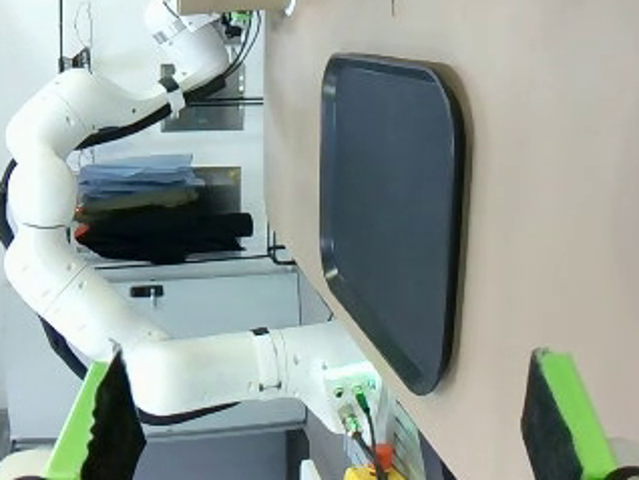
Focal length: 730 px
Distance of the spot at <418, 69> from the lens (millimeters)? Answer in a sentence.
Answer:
Relative to the camera, the spot at <418, 69> sits at a depth of 532 millimeters.
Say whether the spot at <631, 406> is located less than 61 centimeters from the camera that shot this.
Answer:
yes
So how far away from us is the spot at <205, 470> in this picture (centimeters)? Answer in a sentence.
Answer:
Looking through the camera, the spot at <205, 470> is about 518.0 centimeters away.
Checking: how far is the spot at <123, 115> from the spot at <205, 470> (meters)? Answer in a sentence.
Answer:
Taking depth into account, the spot at <123, 115> and the spot at <205, 470> are 4.543 meters apart.
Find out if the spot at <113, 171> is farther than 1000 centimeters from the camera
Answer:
no
